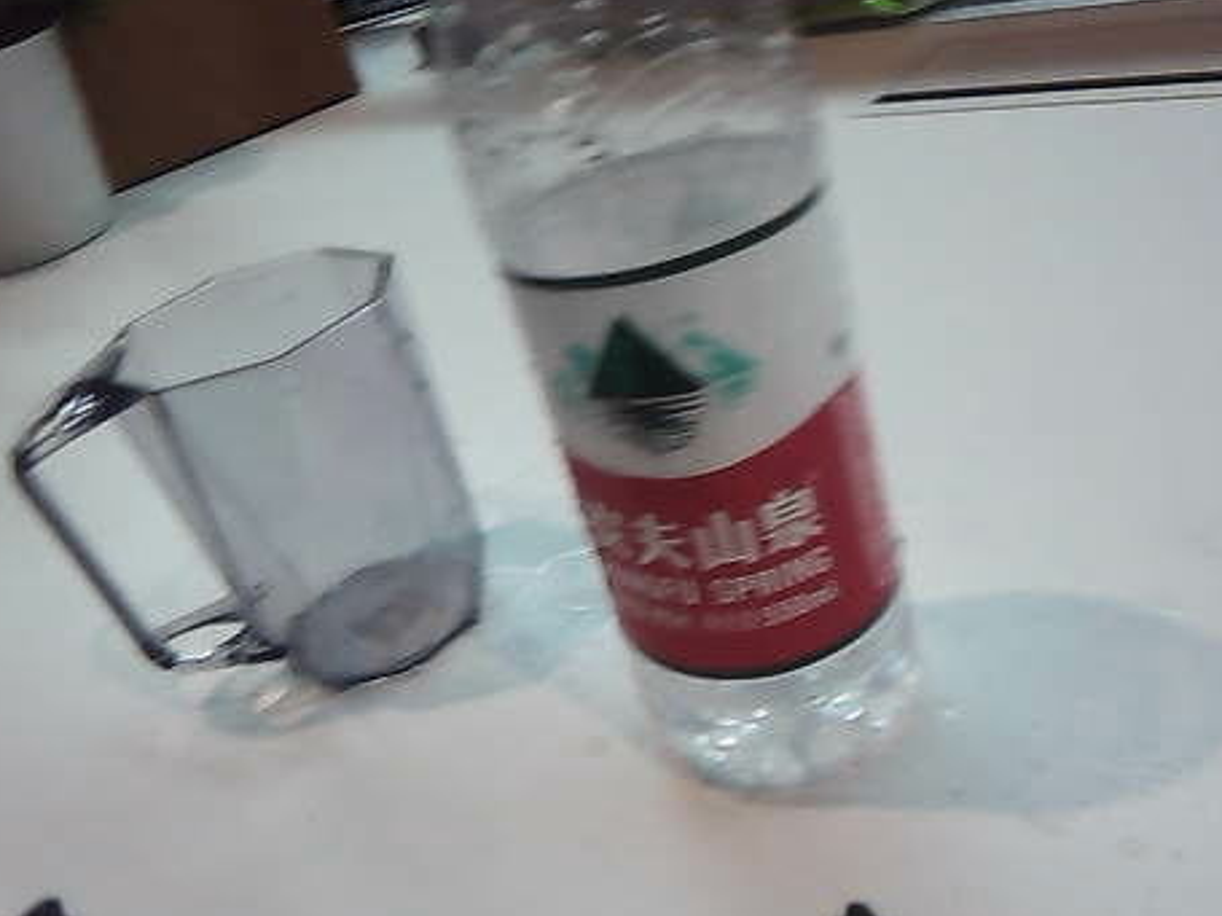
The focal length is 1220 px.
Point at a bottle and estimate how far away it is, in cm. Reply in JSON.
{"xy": [627, 89], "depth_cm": 19.4}
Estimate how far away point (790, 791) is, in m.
0.266
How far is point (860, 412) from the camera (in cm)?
23.0
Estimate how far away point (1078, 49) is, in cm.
63.3
